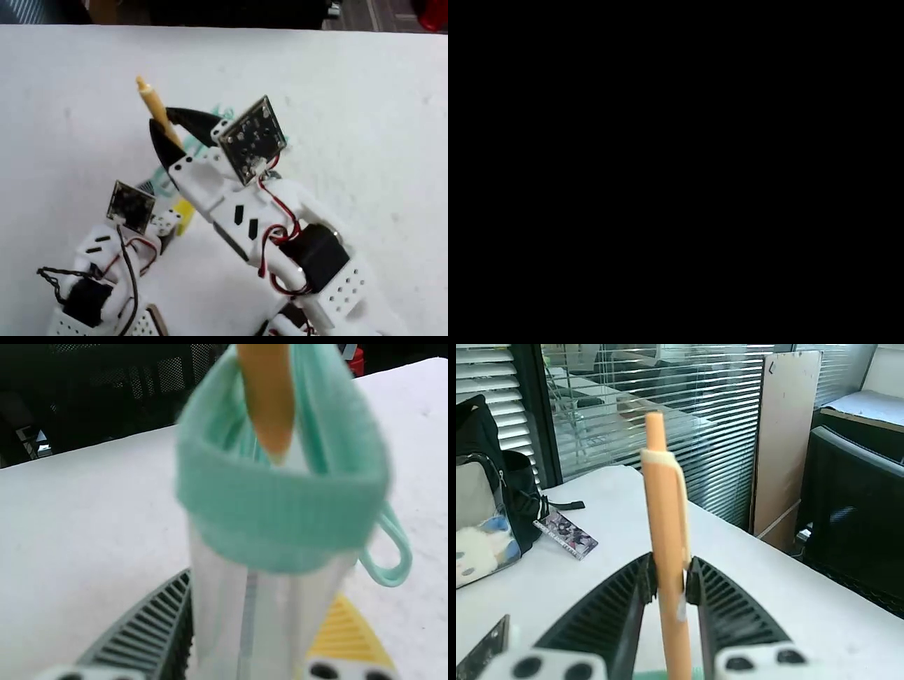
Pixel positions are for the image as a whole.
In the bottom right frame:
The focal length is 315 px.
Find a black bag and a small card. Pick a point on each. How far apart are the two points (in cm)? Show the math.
Black bag: pixel (490, 478), depth ≈ 42.3 cm
Small card: pixel (568, 531), depth ≈ 53.0 cm
Difference across the image ≈ 10.1 cm
Depth difference = 53.0 − 42.3 = 10.7 cm
Distance = √(difference across the image² + depth difference²) = √(10.1² + 10.7²) = 14.7 cm
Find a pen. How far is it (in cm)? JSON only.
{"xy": [665, 553], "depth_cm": 12.8}
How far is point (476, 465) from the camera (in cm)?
40.2
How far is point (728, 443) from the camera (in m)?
1.112
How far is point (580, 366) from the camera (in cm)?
66.6
